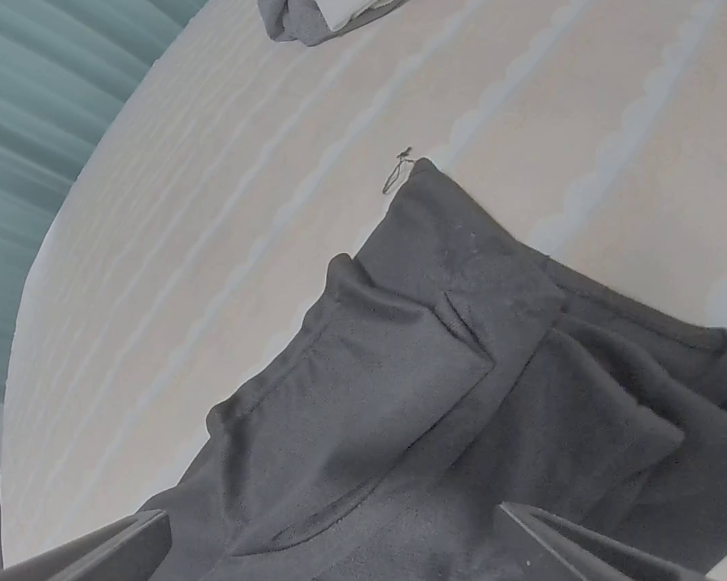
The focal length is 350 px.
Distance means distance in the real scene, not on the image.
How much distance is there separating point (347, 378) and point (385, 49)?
25.9 centimetres

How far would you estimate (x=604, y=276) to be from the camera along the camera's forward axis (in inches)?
5.27

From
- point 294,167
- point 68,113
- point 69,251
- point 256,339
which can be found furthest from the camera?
point 68,113

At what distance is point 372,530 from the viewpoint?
0.12 meters

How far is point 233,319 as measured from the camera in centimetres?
23.4

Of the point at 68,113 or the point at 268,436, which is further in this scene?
the point at 68,113

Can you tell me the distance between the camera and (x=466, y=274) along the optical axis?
152 millimetres

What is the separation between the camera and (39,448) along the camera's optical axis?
40.2 cm

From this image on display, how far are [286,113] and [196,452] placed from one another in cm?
28.8

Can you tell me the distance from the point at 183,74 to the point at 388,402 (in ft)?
2.41

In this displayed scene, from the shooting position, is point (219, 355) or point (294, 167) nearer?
point (219, 355)

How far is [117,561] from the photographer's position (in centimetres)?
5.1

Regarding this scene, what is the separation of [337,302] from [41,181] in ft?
5.51

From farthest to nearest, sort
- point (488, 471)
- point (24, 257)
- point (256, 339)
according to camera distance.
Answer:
point (24, 257), point (256, 339), point (488, 471)

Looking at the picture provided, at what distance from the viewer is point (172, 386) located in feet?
0.81

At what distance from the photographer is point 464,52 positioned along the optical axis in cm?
21.8

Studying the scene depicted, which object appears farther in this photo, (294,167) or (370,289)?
(294,167)

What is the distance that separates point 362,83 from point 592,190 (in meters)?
0.19

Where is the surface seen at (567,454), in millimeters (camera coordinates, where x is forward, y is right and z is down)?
(103, 70, 53)

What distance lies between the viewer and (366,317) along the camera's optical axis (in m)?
0.17

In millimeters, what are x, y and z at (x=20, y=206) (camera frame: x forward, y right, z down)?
(1095, -1448, -424)

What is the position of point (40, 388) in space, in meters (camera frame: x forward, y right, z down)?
(0.476, -0.599, 0.164)

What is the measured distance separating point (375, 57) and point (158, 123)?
1.538 ft
